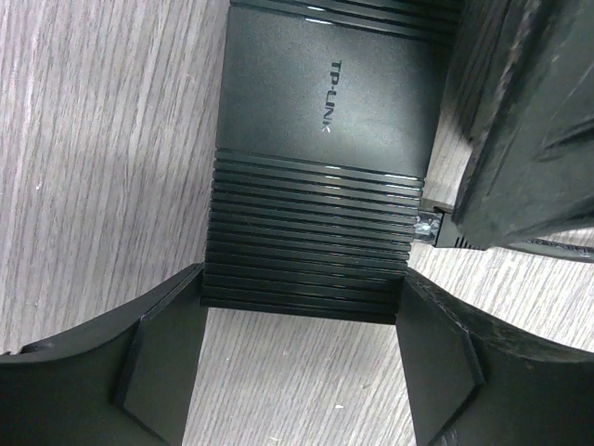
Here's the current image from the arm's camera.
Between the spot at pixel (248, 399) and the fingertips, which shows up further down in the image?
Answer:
the spot at pixel (248, 399)
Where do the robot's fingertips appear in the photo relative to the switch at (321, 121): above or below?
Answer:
below
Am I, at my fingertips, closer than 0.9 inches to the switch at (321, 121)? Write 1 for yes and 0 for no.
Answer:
0
